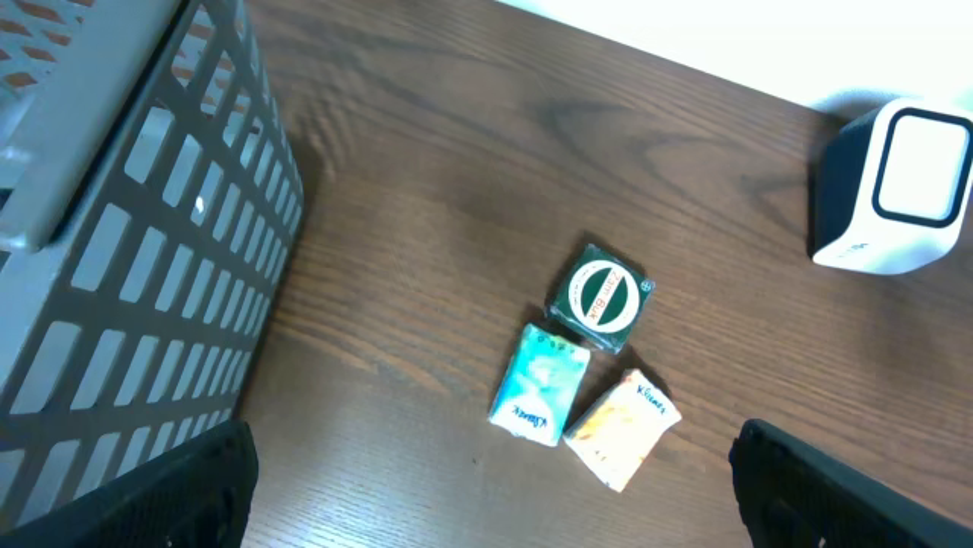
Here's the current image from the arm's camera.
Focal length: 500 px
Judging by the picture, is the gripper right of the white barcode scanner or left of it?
left
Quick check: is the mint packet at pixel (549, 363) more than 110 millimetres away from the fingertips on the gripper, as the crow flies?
yes
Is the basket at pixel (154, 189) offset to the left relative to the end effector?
yes
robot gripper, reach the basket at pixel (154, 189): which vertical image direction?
up
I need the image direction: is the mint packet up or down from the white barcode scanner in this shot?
down
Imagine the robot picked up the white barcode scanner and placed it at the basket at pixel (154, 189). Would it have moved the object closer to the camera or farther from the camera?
closer
